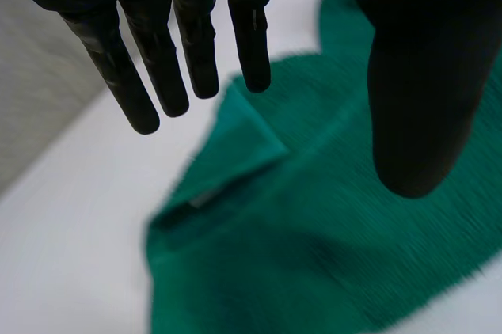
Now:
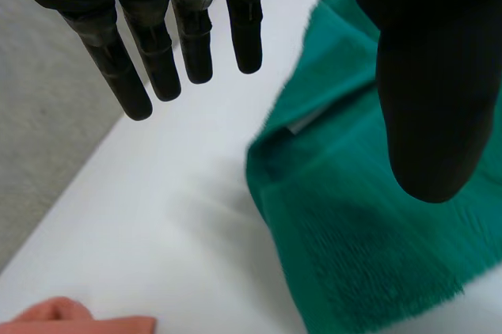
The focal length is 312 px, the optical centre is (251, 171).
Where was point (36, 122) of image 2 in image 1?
out of view
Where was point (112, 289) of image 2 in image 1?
out of view
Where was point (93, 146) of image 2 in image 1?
[0, 189]
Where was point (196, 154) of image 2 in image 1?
[105, 213]
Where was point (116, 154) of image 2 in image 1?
[24, 201]
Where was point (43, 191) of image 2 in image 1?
out of view
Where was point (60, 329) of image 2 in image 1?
out of view
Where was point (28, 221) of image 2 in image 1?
out of view
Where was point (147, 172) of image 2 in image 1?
[53, 227]
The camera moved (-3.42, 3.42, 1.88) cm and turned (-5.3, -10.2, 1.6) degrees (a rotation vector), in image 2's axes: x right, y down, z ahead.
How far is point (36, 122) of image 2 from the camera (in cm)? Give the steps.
Match in image 1: out of view, so can't triangulate
Depth by eye ≈ 49.5 cm
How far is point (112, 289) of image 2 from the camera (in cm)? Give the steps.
Match in image 1: out of view, so can't triangulate
Depth by eye ≈ 27.9 cm
